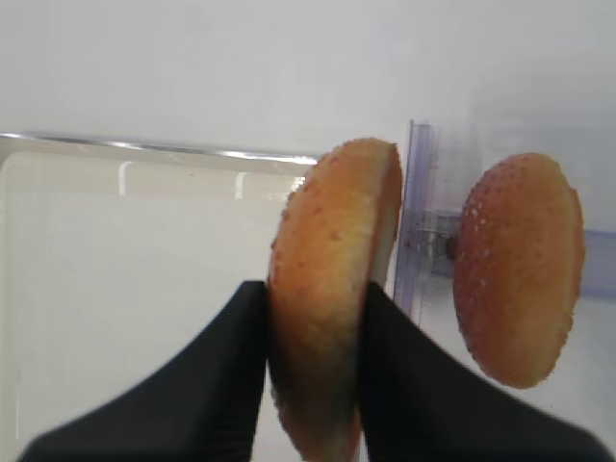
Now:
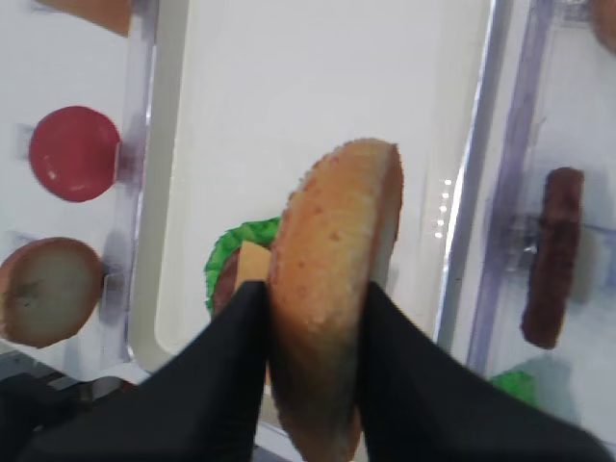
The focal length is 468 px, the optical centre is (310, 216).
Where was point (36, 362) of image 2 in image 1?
out of view
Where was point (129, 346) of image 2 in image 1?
out of view
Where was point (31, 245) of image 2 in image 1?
out of view
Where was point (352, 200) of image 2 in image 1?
moved
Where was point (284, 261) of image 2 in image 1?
moved
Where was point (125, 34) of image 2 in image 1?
out of view
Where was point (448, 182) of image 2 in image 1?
hidden
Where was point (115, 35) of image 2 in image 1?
out of view
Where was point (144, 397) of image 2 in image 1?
on the gripper
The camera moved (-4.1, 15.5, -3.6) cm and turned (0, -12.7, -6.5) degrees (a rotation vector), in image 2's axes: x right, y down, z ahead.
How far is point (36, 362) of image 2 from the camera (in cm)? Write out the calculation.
In image 1: out of view, so can't triangulate
Depth by eye ≈ 54.0 cm
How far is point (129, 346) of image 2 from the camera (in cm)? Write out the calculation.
In image 1: out of view, so can't triangulate
Depth by eye ≈ 41.0 cm
